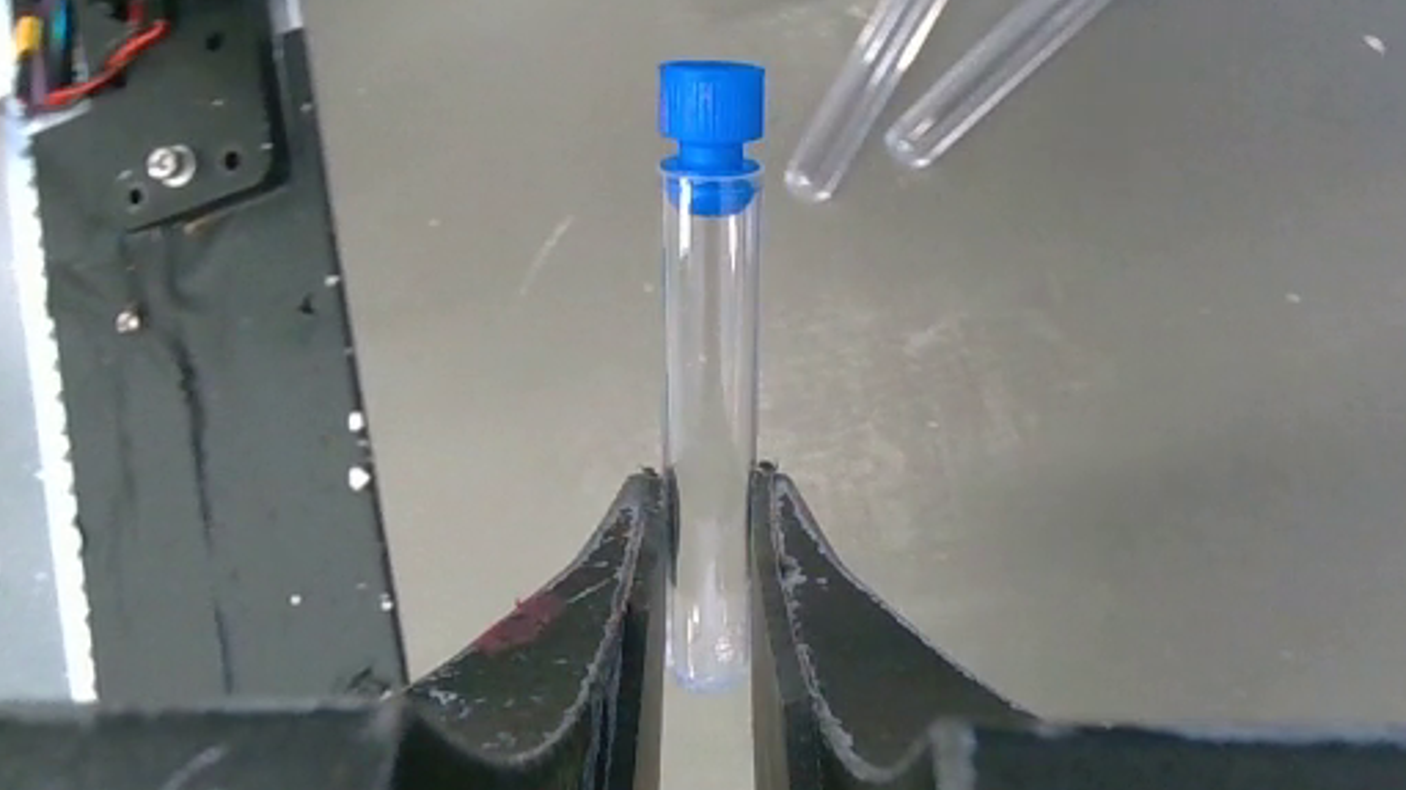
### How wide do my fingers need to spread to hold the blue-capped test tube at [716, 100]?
0.011 metres

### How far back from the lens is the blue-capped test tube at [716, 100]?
0.120 metres

